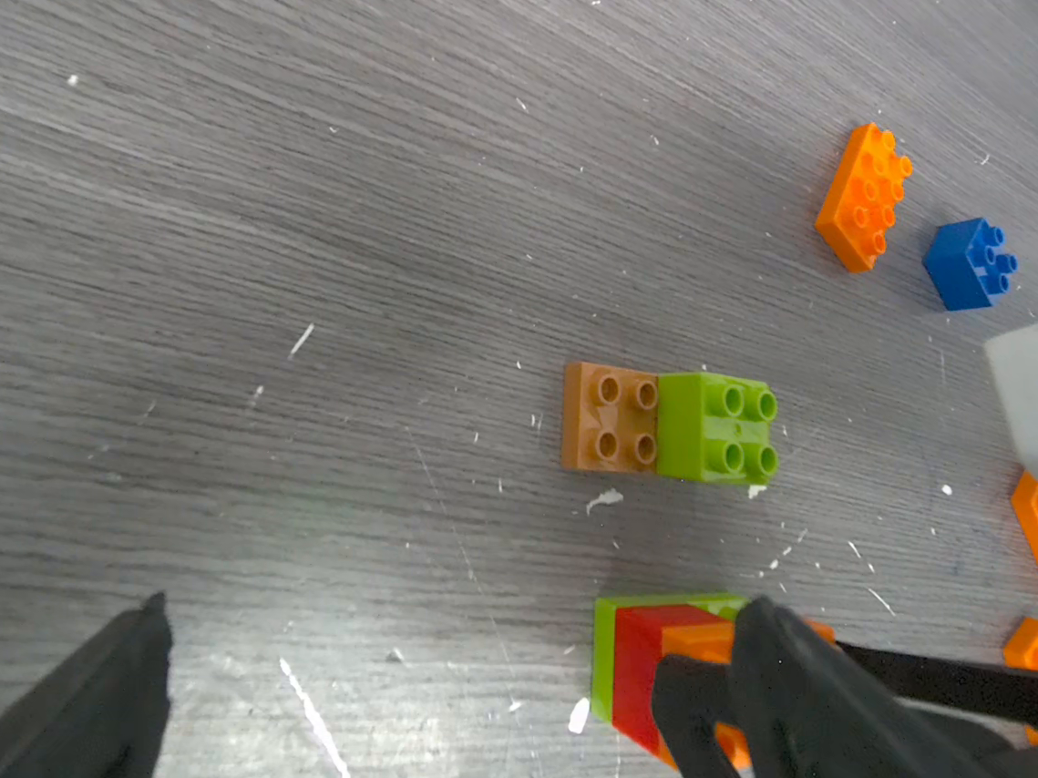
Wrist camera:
### Longest visible extent of the orange brick located at (854, 223) in millimeters?
66mm.

### What's the grasp width for the lime green brick located at (714, 414) in millimeters?
37mm.

### Camera-to-orange brick located at (854, 223) range in millimeters?
270mm.

### need distance the orange brick located at (854, 223) to the lime green brick located at (714, 414)
I need it in millimeters.
140mm.

